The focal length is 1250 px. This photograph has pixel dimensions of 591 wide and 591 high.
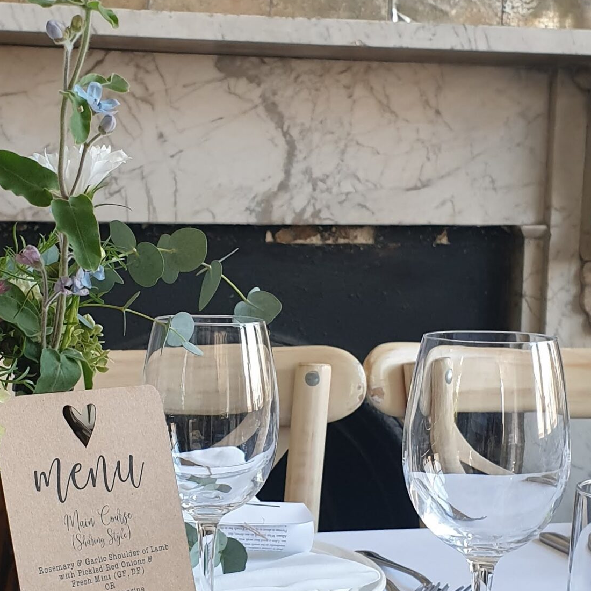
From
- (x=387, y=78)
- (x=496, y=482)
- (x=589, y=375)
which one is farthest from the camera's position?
(x=387, y=78)

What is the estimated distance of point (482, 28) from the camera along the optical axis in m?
2.43

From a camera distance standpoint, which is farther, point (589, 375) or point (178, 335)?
point (589, 375)

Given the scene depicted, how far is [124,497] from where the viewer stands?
637 mm

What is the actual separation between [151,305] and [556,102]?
3.07 ft

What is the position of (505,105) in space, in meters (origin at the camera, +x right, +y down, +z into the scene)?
(0.43, -0.39, 2.66)

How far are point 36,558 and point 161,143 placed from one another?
1.90 m

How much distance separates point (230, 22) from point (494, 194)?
721mm

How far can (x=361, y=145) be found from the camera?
2.57 metres

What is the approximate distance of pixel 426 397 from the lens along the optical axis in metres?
0.64

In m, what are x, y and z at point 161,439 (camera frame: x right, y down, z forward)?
(-0.07, 0.08, 0.66)

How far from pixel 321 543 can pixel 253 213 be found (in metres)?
1.54

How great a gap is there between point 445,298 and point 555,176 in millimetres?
338

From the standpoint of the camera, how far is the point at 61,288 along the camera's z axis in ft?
2.07

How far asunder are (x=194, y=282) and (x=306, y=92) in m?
0.45

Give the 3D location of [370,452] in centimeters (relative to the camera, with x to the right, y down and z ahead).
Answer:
(16, 33, 265)

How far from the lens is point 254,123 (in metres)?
2.49

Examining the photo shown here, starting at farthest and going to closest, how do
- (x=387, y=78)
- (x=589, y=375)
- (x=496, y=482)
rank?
(x=387, y=78) → (x=589, y=375) → (x=496, y=482)

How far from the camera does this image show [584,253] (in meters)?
2.72

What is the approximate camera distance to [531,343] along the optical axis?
0.63 m

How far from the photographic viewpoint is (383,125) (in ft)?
8.47

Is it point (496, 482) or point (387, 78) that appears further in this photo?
point (387, 78)

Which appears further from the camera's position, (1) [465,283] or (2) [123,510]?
(1) [465,283]
